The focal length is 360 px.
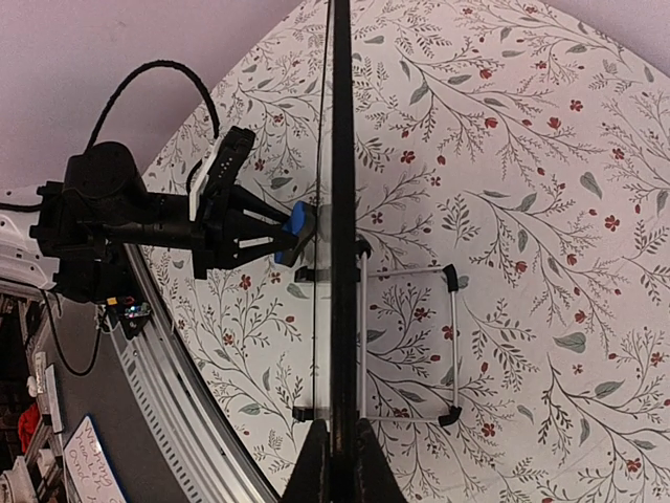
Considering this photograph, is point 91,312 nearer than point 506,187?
No

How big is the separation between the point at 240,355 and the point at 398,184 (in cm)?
27.8

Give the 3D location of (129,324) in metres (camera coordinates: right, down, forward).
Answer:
(-0.339, 0.121, 0.507)

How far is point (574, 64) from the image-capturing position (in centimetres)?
32.9

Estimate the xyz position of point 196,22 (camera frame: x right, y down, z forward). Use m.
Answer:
(-0.251, -0.405, 0.514)

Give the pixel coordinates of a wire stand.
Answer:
[408,350]

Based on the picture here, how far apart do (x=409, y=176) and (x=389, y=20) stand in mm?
273

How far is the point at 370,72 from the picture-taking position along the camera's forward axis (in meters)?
0.45

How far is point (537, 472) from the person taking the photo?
0.843 ft

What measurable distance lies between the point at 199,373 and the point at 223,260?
0.19 meters

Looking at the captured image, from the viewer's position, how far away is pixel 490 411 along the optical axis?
29.3cm

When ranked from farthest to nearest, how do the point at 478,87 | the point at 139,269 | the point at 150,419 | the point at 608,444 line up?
the point at 139,269 > the point at 150,419 > the point at 478,87 > the point at 608,444

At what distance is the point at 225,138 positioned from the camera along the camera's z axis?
11.40 inches

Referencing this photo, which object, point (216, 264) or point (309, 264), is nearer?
point (216, 264)

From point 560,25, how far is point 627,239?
0.978 feet

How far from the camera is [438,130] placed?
0.38 m

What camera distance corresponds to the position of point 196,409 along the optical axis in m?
0.43

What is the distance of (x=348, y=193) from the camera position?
0.280ft
